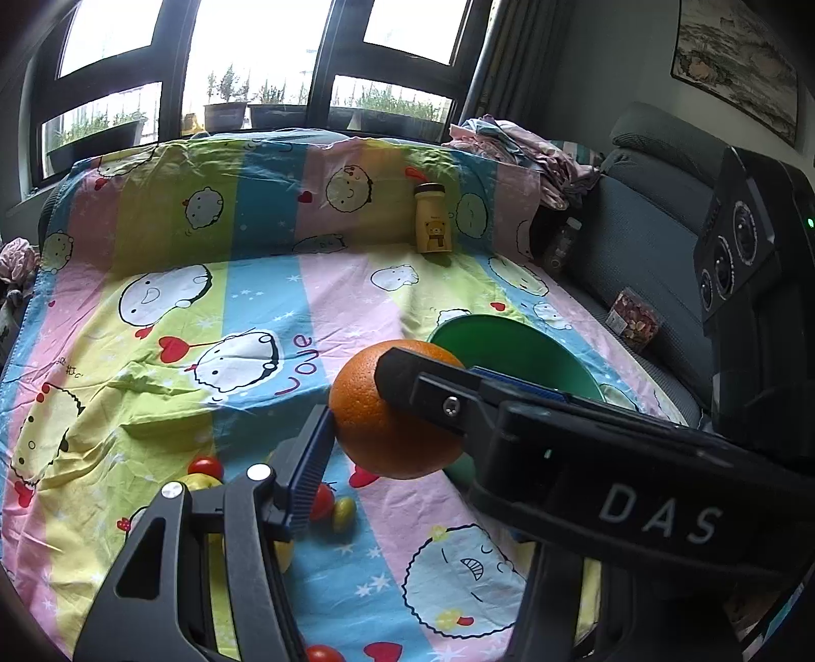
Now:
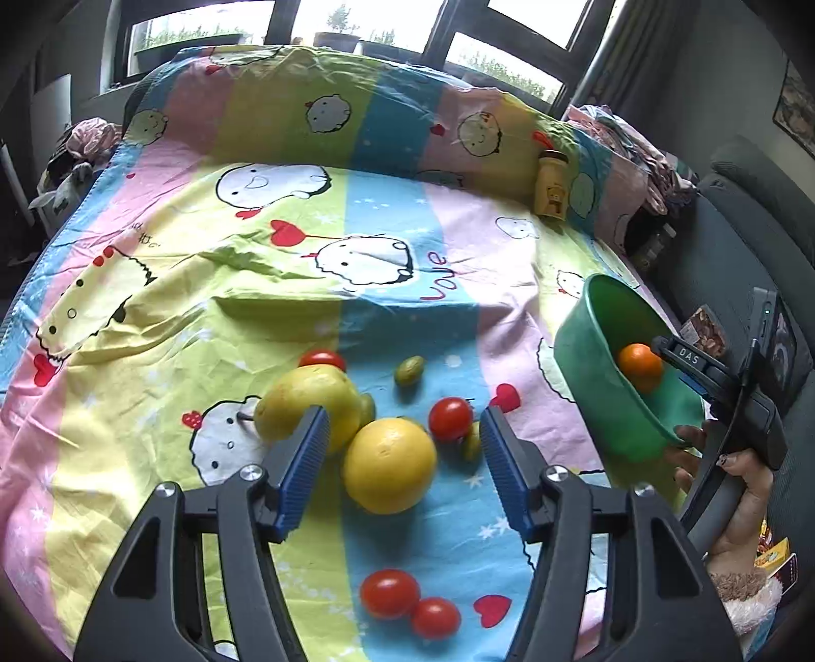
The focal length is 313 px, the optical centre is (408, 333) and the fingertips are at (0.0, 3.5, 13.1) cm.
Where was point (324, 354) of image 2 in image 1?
[204, 460]
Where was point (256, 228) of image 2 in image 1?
[148, 350]
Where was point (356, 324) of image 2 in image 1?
[224, 429]
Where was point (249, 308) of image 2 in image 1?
[146, 430]
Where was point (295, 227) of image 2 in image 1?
[180, 340]
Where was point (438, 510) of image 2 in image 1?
[315, 575]
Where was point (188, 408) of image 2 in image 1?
[119, 516]
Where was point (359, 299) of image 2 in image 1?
[223, 408]
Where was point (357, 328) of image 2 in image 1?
[226, 432]
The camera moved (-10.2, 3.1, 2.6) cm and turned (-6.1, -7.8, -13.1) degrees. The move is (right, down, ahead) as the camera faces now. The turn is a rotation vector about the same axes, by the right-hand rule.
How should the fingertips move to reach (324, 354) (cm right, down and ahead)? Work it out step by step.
Match in image 1: (204, 460)
Lens distortion: too large to triangulate
Depth ~ 21.1 cm
Right of the camera = (x - centre x) * depth / focal length = (324 - 408) * 21.1 / 313 = -5.7 cm
Down from the camera = (y - centre y) * depth / focal length = (354 - 333) * 21.1 / 313 = 1.4 cm
Offset = (right, down, depth) - fingertips = (-5.7, 1.4, 21.1) - (0.0, 3.5, 13.1) = (-5.7, -2.1, 8.0) cm
Would the fingertips close on that exact spot? no
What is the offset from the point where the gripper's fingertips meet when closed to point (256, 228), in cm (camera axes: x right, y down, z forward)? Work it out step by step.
Match in image 1: (148, 350)
Lens distortion: too large to triangulate
Depth ~ 27.7 cm
Right of the camera ~ -15.3 cm
Down from the camera ~ -10.6 cm
Offset = (right, down, depth) - fingertips = (-15.3, -10.6, 27.7) - (0.0, 3.5, 13.1) = (-15.3, -14.1, 14.6) cm
Would the fingertips close on that exact spot? no
